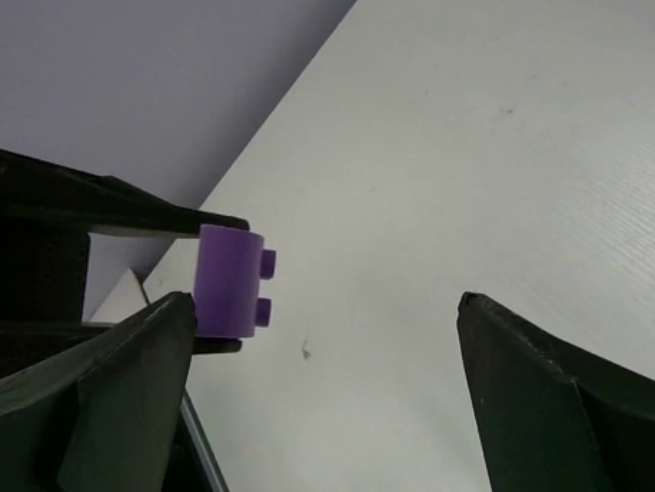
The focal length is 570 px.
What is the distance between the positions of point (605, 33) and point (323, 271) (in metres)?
0.309

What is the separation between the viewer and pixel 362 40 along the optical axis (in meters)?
0.626

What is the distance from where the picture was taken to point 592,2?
452mm

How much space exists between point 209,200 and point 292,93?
0.169 meters

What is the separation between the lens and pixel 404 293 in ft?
1.542

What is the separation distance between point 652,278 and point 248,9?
51.6 cm

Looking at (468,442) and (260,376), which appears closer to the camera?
(468,442)

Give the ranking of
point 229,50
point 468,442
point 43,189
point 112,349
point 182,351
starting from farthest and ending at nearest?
point 229,50
point 468,442
point 43,189
point 182,351
point 112,349

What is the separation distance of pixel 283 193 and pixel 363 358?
0.727 feet

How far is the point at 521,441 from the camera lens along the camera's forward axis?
10.1 centimetres

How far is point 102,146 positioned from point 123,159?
0.031 meters

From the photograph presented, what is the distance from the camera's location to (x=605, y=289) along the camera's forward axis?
1.214 feet

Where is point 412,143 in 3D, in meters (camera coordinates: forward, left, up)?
(0.523, -0.079, 0.096)

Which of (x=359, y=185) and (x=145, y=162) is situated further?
(x=145, y=162)

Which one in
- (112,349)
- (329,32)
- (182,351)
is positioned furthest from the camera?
(329,32)

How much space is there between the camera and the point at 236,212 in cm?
66.0

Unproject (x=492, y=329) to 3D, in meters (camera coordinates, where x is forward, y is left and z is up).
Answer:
(0.117, -0.034, -0.017)

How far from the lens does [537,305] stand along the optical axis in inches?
15.56

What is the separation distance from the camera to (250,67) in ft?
2.273

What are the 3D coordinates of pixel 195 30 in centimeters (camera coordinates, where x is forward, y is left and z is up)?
(63.5, 15.2, 24.7)

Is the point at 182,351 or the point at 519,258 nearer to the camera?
the point at 182,351

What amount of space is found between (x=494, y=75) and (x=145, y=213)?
1.308 feet

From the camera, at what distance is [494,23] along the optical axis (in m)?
0.512
